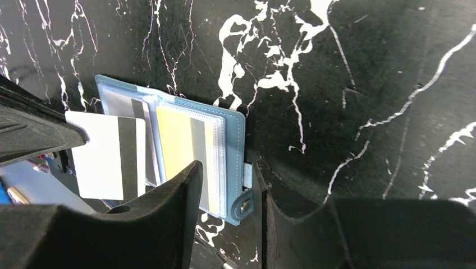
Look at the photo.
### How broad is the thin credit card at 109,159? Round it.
0.05 m

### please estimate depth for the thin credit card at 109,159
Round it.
0.19 m

